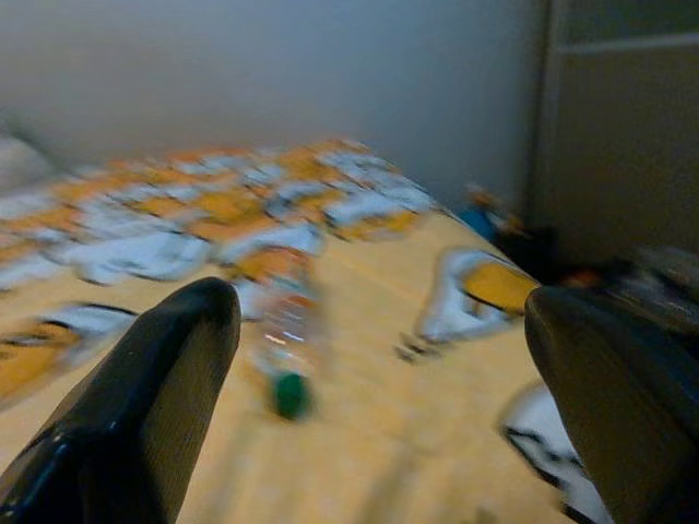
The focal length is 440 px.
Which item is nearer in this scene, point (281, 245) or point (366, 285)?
point (366, 285)

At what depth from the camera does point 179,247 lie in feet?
1.973

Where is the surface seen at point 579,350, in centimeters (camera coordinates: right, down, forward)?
(4.2, 1.7, 8.2)

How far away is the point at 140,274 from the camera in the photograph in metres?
0.530

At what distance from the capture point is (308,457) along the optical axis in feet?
0.940

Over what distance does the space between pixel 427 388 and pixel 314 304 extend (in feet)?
0.480

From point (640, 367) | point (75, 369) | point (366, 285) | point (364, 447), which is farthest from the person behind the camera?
point (366, 285)

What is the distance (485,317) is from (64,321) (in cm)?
40.0

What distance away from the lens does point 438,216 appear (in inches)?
25.16

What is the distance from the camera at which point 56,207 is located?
90.9 cm

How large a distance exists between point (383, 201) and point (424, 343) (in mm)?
376

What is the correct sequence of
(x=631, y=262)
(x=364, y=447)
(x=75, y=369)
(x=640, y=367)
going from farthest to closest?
(x=631, y=262) → (x=75, y=369) → (x=364, y=447) → (x=640, y=367)

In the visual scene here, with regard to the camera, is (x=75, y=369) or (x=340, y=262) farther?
(x=340, y=262)

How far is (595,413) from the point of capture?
0.078 metres

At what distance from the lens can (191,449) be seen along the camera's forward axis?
0.077 m

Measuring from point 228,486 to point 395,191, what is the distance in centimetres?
57.5

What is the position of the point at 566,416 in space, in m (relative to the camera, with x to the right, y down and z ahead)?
(0.043, 0.032, 0.089)

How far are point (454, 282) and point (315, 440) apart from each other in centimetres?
22.5

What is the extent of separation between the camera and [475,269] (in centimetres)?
47.5

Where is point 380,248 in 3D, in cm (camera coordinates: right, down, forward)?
(3.7, -1.3, 54.1)

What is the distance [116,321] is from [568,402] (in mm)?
442

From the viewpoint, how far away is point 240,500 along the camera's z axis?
0.267m

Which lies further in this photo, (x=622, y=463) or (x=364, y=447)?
(x=364, y=447)
